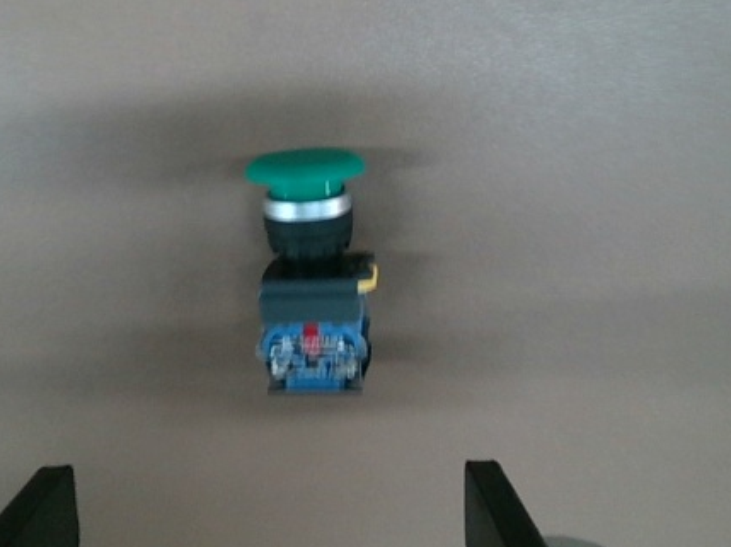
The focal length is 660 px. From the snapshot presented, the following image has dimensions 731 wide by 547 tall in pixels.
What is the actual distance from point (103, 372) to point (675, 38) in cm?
22.8

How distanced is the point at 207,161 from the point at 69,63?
0.191ft

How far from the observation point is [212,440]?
0.251 m

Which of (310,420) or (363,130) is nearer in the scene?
(363,130)

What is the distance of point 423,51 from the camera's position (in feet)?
0.689

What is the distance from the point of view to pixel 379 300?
0.234 m

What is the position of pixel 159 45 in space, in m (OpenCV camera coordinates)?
(-0.069, -0.077, 0.213)

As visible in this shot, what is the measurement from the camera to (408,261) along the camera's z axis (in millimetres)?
230

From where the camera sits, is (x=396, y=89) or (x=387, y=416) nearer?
(x=396, y=89)

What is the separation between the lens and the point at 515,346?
236mm

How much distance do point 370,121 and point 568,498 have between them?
6.06 inches

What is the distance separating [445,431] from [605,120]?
0.121m

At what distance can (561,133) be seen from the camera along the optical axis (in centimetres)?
21.5

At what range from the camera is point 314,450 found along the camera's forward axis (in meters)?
0.251

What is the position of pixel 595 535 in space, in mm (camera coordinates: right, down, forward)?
(84, 96, 254)

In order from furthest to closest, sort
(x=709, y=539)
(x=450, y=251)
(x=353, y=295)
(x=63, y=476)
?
(x=709, y=539) → (x=450, y=251) → (x=353, y=295) → (x=63, y=476)

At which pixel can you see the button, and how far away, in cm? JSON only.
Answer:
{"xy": [310, 275], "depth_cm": 20.5}

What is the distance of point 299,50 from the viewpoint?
0.211 metres
